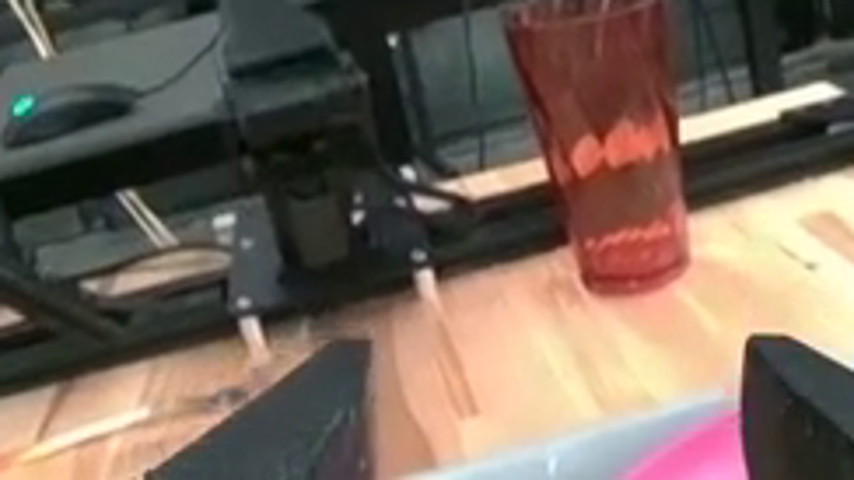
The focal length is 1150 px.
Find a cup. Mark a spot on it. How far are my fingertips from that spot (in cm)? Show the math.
Where the fingertips would meet: pixel (574, 383), depth ≈ 10.9 cm
Cup: pixel (589, 33), depth ≈ 57.3 cm
Forward = object depth - fingertip depth = 57.3 - 10.9 = 46.4 cm
Right of the fingertips ≈ 5.3 cm
Down from the fingertips ≈ -9.6 cm
Distance = sqrt(forward^2 + right^2 + down^2) = sqrt(46.4^2 + 5.3^2 + (-9.6)^2) = 47.7 cm
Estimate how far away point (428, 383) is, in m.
0.571
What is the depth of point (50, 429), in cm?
61.5
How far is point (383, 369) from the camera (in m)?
0.593
